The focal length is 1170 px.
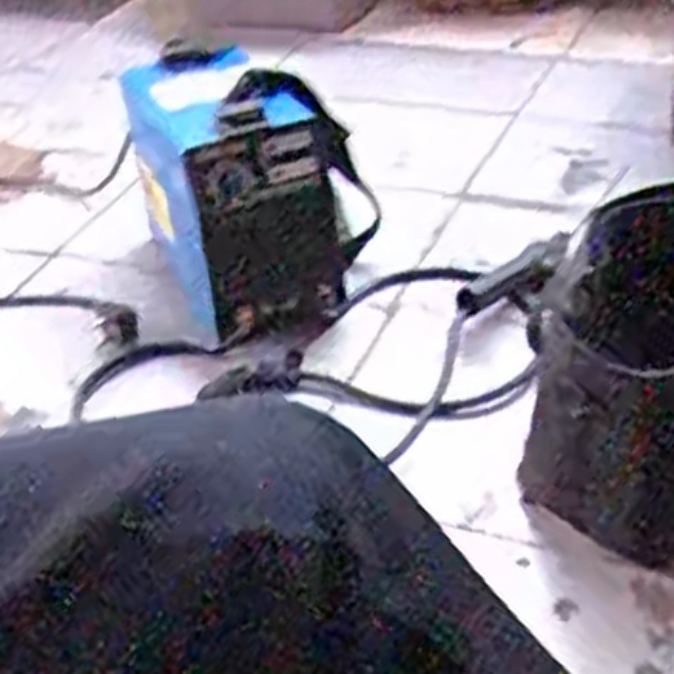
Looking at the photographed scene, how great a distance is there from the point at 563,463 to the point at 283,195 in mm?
342

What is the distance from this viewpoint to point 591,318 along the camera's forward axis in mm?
931

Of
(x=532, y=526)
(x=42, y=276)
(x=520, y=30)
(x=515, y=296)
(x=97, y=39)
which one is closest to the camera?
(x=532, y=526)

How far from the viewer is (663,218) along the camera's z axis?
0.889m

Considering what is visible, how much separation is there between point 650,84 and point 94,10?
1.066 metres

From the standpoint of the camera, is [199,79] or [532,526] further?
[199,79]

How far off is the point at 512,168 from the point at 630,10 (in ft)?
1.082

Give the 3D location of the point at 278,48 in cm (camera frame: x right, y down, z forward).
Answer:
(-9.6, -47.0, 189.3)

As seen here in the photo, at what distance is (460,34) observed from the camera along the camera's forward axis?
5.811 ft

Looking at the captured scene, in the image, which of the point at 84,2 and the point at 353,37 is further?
the point at 84,2

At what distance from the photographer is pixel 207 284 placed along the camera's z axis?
107.2 centimetres

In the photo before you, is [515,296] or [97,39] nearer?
[515,296]

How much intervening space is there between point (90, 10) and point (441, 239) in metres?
1.082

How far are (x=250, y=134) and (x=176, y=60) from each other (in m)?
0.173

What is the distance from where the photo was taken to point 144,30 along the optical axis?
6.653 feet

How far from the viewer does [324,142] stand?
111.3 centimetres

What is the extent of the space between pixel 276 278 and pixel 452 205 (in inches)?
10.08

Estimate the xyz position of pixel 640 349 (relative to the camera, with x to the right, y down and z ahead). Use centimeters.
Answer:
(23.5, 0.9, 90.5)

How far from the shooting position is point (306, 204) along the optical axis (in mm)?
1079

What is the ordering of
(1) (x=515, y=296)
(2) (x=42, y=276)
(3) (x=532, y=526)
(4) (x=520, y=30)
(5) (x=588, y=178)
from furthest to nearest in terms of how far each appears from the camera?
1. (4) (x=520, y=30)
2. (5) (x=588, y=178)
3. (2) (x=42, y=276)
4. (1) (x=515, y=296)
5. (3) (x=532, y=526)

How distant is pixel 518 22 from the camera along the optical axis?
5.693 feet

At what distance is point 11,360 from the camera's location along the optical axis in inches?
51.15

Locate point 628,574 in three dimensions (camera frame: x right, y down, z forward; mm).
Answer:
(211, 171, 857)
